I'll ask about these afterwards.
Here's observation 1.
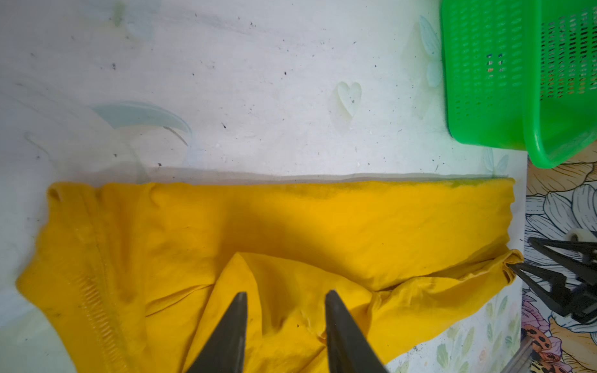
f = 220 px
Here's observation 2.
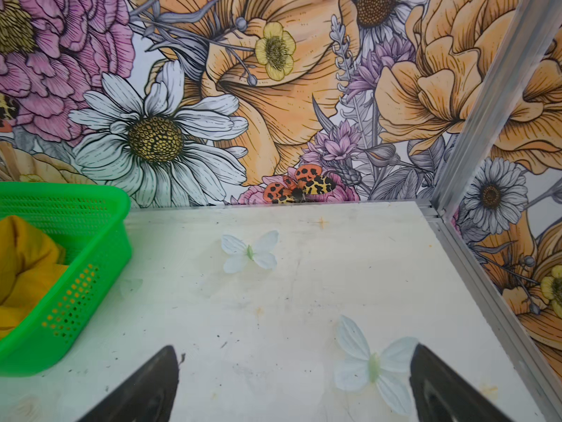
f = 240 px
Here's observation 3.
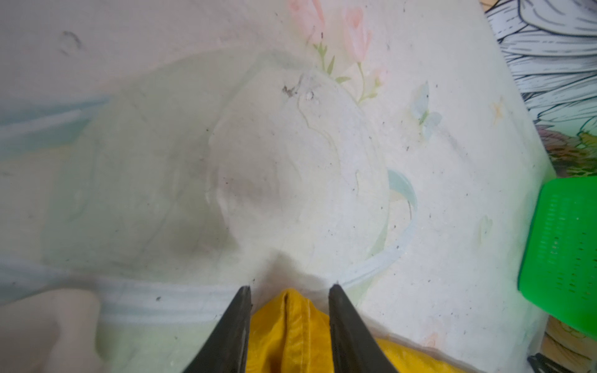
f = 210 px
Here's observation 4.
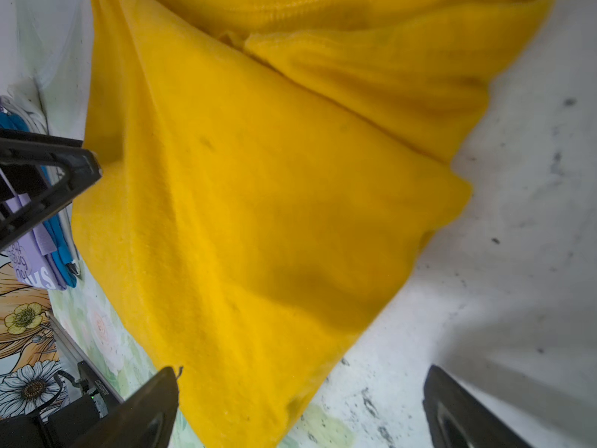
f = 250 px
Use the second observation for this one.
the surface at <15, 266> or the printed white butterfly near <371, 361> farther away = surface at <15, 266>
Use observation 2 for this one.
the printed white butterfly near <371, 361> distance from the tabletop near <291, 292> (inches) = 5.2
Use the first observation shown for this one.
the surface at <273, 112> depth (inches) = 7.3
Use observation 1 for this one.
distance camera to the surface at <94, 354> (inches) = 5.1
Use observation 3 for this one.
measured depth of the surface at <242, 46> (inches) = 4.1
